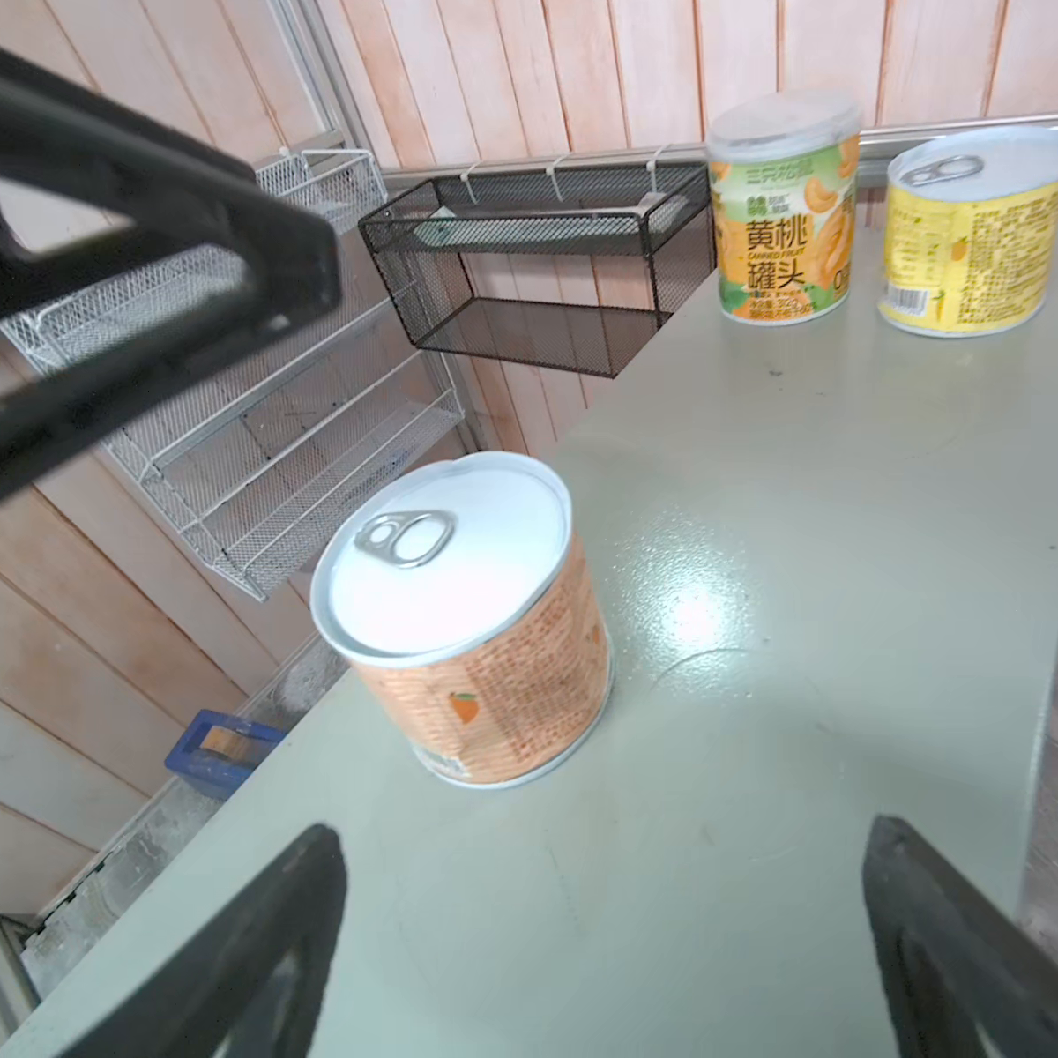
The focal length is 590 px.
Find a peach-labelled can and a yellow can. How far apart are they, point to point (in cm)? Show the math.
Peach-labelled can: pixel (456, 607), depth ≈ 14.8 cm
Yellow can: pixel (979, 189), depth ≈ 24.9 cm
Gap in the image plane ≈ 24.9 cm
Depth gap = 24.9 - 14.8 = 10.1 cm
Distance = √(gap in the image plane² + depth gap²) = √(24.9² + 10.1²) = 26.9 cm
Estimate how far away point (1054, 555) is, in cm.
19.0
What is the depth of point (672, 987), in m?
0.136
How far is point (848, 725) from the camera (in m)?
0.168
